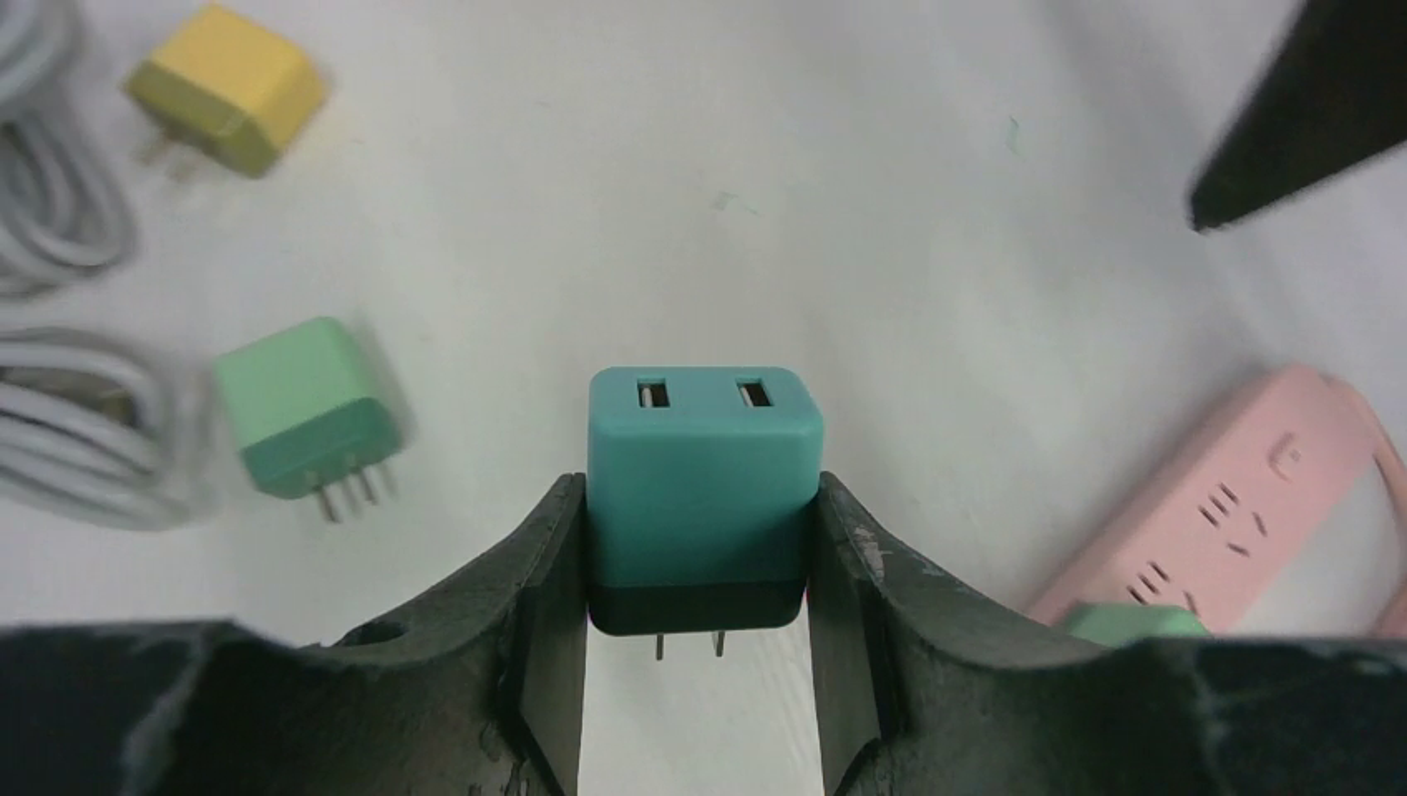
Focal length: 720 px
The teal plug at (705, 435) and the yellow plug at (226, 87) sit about 0.23 metres from each other.
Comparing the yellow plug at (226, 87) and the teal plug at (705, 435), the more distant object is the yellow plug.
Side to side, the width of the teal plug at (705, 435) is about 0.04 metres.
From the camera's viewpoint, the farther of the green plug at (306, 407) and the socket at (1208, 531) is the socket.
